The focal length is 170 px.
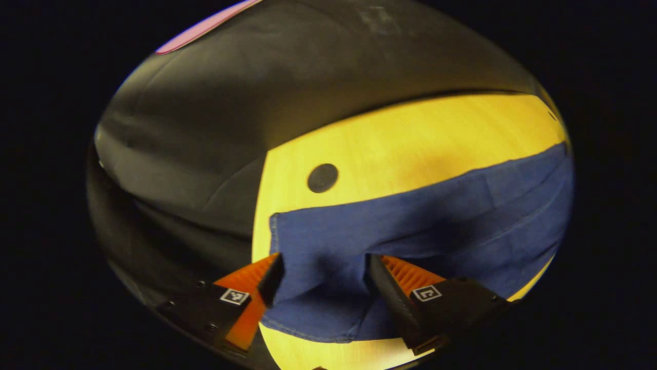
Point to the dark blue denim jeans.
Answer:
[410,226]

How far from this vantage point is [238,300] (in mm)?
53

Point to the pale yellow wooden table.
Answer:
(400, 138)

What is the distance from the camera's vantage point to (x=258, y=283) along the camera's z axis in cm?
7.8
